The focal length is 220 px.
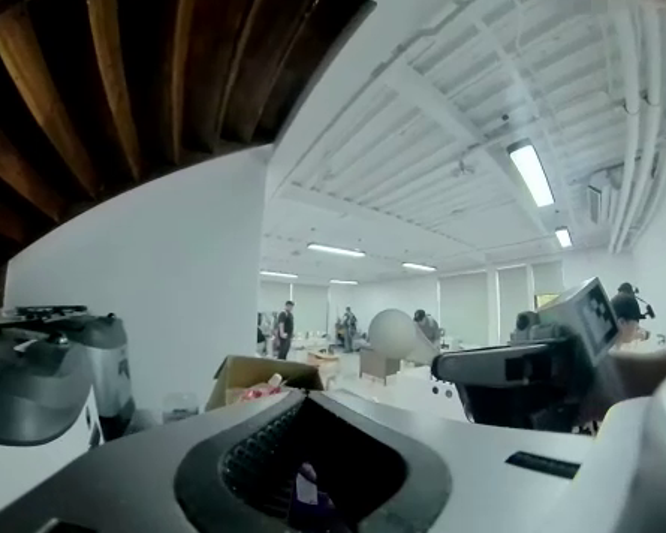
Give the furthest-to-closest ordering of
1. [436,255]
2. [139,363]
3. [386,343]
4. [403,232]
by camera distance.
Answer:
[436,255], [403,232], [139,363], [386,343]

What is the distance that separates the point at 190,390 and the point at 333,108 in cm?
201.8

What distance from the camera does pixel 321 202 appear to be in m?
2.728

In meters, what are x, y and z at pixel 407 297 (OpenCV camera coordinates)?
(1.819, 0.730, 5.413)

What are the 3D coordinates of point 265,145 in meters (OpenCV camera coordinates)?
(-0.529, -0.999, 1.694)

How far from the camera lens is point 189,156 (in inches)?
50.89

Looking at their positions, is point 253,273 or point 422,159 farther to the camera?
point 422,159

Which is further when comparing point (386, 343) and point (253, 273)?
point (253, 273)

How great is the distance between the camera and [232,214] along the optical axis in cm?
151.9

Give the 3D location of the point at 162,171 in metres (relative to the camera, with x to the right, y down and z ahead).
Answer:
(-1.092, -0.645, 1.183)

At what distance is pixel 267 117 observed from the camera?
4.869 feet

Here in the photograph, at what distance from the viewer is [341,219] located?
333.2 centimetres

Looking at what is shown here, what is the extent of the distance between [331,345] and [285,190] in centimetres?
364.6

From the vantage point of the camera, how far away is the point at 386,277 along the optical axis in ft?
17.422

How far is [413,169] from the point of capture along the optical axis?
225.8 centimetres

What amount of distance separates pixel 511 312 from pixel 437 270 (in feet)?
6.447

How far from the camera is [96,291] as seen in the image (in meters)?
0.915

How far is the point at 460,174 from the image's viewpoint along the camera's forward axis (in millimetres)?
1671

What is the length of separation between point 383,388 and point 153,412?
368.8cm

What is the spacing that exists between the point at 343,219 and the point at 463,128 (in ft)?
6.884

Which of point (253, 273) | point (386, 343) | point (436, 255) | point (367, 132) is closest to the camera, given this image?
point (386, 343)

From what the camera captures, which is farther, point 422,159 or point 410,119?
point 422,159

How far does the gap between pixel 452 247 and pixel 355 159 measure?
3.217m
